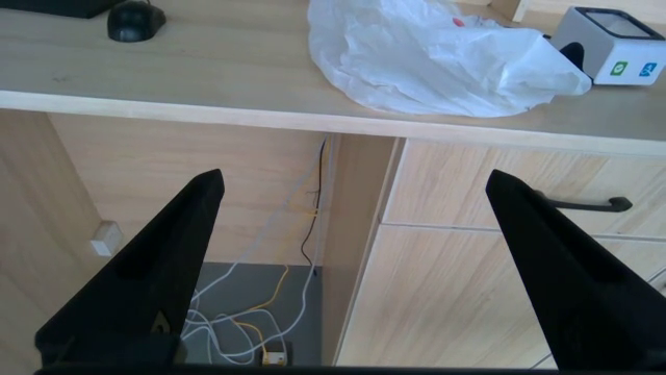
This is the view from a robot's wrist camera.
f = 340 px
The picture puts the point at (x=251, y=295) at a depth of 45.3 inches.
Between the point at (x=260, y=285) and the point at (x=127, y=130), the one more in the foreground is the point at (x=127, y=130).
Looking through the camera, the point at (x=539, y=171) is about 14.0 inches away.
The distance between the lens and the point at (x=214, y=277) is 46.6 inches.
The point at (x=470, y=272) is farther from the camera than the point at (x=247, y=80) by 5.4 inches.
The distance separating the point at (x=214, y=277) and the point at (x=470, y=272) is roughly 37.0 inches.
